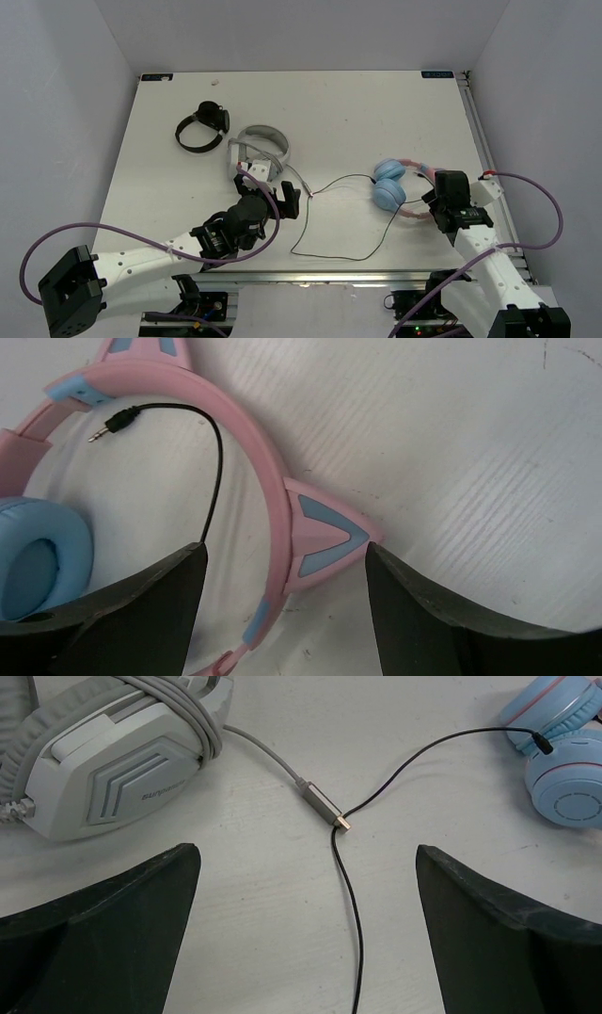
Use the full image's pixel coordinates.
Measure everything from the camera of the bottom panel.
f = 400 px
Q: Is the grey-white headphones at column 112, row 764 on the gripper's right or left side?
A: Left
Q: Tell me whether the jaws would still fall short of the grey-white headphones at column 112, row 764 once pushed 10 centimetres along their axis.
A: No
